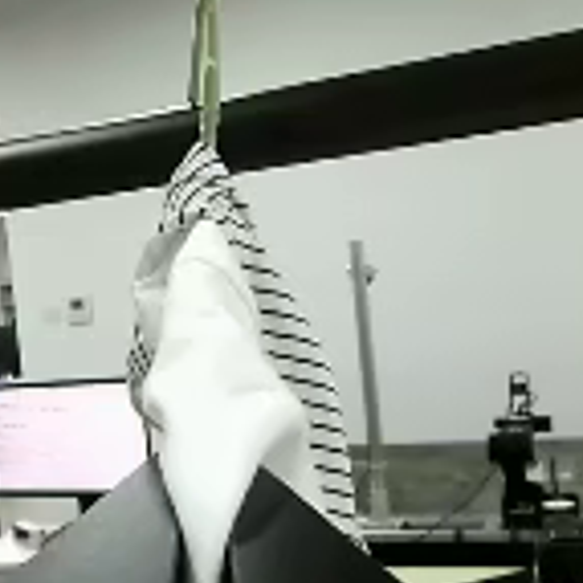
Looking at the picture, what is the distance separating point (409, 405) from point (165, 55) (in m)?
2.109

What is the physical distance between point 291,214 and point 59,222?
1.372 meters

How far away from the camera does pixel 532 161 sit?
4328mm

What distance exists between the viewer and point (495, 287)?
434.3 cm

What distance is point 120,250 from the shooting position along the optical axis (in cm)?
502.2

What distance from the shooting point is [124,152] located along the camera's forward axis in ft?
1.325

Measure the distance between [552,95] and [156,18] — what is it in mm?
4662

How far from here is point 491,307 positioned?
4345 millimetres

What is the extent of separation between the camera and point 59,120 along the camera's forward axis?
4.895m

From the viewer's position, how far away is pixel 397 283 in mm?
4427

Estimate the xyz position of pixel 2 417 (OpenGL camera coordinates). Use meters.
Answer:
(-0.963, -0.420, -3.025)

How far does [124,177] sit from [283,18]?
396.4 cm

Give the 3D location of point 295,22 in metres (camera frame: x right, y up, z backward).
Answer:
(0.012, 1.169, -4.185)

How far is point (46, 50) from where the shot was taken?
16.207 ft

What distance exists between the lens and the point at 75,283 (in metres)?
5.050

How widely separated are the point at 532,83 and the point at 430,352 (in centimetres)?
410.3

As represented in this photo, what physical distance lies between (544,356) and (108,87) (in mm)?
2519

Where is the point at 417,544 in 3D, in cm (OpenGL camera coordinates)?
(2.4, -4.8, -17.6)
